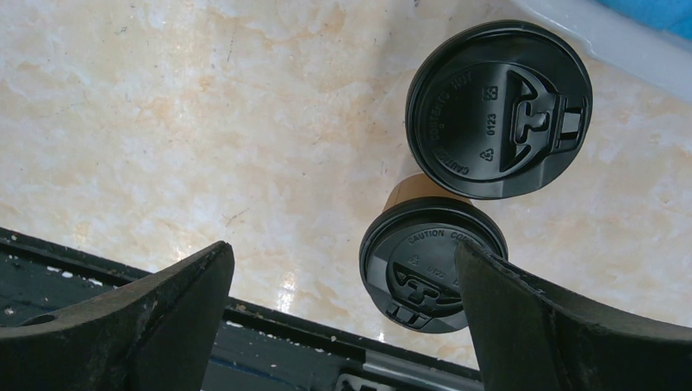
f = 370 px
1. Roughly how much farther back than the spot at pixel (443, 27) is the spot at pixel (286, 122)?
It's 4.5 cm deeper.
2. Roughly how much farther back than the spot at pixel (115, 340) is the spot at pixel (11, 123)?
It's 26.3 cm deeper.
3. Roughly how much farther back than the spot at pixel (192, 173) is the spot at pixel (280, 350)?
It's 6.9 cm deeper.
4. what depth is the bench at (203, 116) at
I'd say 30.7 cm.
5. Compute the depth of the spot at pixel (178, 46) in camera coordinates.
It's 28.6 cm away.
